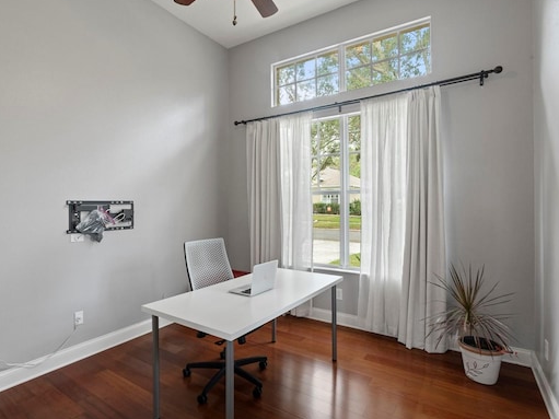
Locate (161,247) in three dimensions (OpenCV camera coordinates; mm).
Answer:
(-1269, 408, 3371)

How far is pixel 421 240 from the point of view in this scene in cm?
265

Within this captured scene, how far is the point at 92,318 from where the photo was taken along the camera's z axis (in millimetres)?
2816

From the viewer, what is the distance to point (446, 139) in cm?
263

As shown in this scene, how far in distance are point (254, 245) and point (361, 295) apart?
1398 mm

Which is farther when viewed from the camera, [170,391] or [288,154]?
[288,154]

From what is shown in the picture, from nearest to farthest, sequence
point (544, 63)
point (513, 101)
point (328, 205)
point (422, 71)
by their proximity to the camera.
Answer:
point (544, 63)
point (513, 101)
point (422, 71)
point (328, 205)

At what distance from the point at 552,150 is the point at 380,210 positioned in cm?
138

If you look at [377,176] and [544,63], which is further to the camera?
[377,176]

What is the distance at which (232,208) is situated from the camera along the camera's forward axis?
13.6 feet

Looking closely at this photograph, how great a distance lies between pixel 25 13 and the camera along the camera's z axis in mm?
2313

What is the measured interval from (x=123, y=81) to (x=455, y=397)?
3.78 m

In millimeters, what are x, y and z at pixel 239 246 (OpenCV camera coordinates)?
(-528, 487, 4096)

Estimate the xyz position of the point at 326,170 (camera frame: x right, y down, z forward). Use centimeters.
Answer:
(54, -45, 343)

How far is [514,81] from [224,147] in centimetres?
319

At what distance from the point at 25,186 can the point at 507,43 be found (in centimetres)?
394

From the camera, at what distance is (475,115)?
8.18ft

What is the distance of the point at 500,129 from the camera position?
2.40 meters

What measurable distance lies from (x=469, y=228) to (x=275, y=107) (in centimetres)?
251

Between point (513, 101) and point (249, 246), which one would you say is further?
point (249, 246)

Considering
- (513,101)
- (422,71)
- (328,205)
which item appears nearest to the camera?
(513,101)

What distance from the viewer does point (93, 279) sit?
2.80 metres

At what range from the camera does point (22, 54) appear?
7.57 ft
